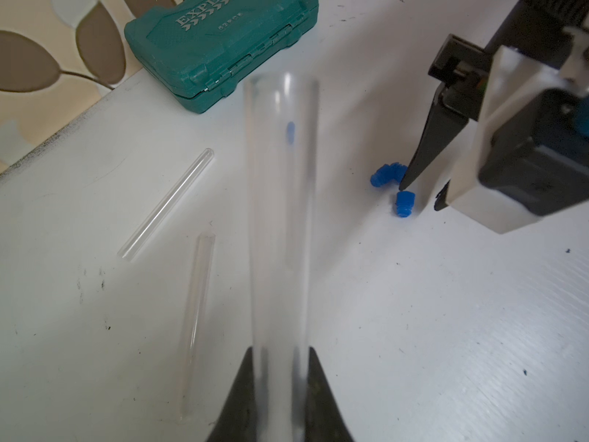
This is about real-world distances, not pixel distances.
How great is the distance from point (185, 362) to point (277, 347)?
0.084 meters

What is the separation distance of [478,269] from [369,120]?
0.180 metres

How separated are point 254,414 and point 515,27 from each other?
0.224m

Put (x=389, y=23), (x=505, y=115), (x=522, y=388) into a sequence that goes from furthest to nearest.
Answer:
(x=389, y=23), (x=522, y=388), (x=505, y=115)

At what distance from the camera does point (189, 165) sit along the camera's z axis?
0.984ft

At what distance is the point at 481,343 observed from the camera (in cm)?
19.5

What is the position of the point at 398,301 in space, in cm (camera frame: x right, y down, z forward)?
(8.6, 6.4, 21.3)

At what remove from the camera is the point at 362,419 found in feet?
0.602

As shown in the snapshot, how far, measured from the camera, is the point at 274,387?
0.278 feet

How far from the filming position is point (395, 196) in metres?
0.252

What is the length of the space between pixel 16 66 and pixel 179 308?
39.7 centimetres

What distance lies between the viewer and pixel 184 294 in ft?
0.768

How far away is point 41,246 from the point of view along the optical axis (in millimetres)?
276

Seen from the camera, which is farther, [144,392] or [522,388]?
[144,392]

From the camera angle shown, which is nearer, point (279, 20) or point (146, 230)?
point (146, 230)

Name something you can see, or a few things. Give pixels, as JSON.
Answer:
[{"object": "clear held test tube", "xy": [280, 214]}]

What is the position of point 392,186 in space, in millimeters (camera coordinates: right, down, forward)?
(99, -33, 257)

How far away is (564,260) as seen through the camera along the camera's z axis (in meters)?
0.213
